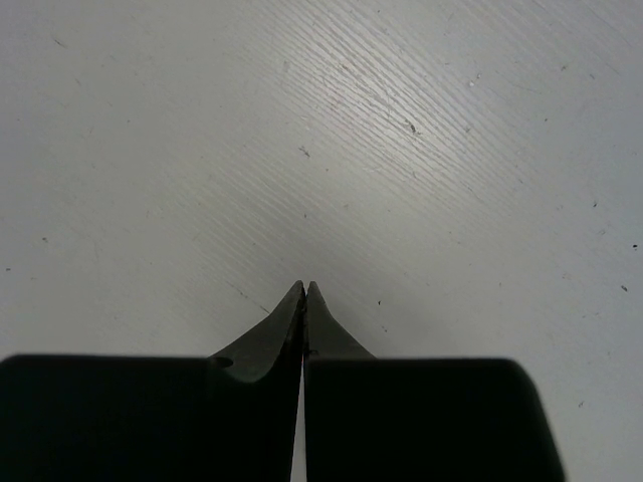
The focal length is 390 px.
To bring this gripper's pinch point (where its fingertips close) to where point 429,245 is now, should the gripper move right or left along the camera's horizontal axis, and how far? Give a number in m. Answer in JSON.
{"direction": "right", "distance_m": 0.069}

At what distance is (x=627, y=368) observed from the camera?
0.227 metres

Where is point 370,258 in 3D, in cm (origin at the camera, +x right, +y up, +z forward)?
(2.9, -0.7, 23.3)

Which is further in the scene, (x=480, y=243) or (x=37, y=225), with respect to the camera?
(x=37, y=225)

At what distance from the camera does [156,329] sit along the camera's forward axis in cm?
25.2

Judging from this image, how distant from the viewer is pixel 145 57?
0.228 metres

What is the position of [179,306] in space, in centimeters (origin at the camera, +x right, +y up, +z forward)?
(-9.0, -3.8, 24.8)

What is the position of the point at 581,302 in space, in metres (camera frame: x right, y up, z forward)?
(0.150, -0.032, 0.225)

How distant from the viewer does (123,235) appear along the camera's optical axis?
0.804 ft

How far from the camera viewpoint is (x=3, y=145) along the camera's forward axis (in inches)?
9.60

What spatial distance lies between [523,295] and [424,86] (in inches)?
5.20

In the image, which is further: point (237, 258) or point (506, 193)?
point (237, 258)

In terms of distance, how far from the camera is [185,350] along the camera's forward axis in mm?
252

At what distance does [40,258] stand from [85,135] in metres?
0.086

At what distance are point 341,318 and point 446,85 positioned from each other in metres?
0.146

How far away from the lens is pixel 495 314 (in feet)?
0.756

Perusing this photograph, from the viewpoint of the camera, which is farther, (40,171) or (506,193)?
(40,171)

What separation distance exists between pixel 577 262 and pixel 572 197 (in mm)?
37

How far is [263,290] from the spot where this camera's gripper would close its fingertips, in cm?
9.7

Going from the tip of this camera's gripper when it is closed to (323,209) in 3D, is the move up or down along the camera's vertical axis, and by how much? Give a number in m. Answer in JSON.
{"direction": "up", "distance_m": 0.039}

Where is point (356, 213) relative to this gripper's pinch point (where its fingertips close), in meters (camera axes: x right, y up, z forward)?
(0.026, 0.036, 0.080)

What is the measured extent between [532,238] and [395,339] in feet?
0.323

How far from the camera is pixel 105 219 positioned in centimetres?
24.5

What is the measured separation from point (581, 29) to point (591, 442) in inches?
9.31

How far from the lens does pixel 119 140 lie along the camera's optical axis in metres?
0.236
